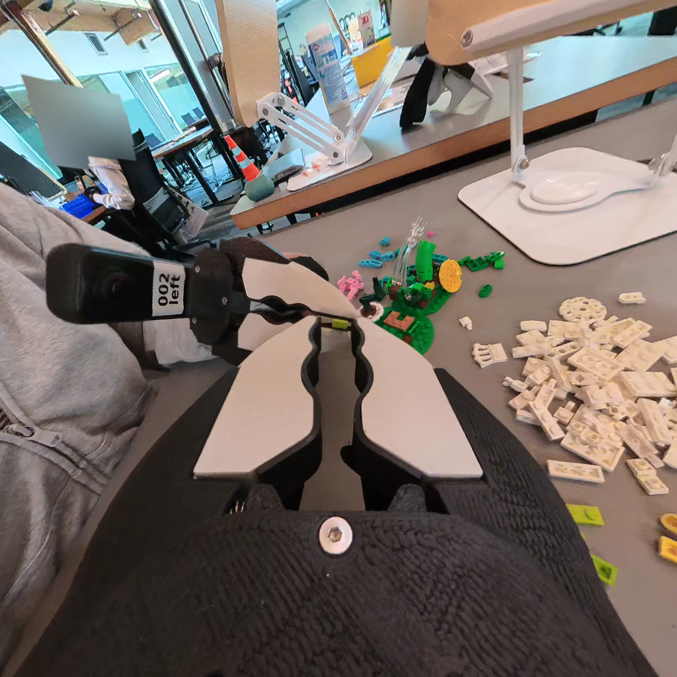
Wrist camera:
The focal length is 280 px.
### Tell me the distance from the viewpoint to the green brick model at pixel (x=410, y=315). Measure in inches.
11.0 inches

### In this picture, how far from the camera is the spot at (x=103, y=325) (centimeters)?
30.6 centimeters

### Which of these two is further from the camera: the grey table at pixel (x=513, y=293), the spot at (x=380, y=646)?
the grey table at pixel (x=513, y=293)

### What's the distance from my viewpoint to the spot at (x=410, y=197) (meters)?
0.462 meters

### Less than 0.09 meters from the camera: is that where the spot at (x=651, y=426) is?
no

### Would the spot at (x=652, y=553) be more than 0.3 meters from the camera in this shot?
no

